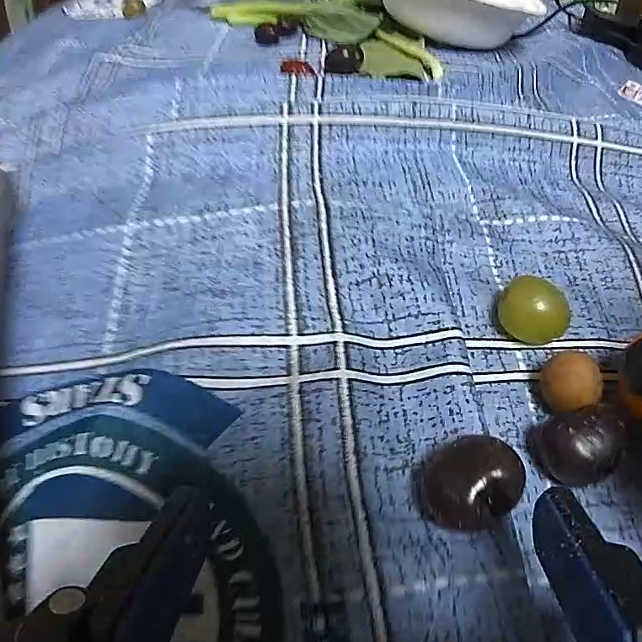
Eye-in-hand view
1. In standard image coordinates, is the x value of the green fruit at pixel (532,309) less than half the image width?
no
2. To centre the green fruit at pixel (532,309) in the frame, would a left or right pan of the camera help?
right
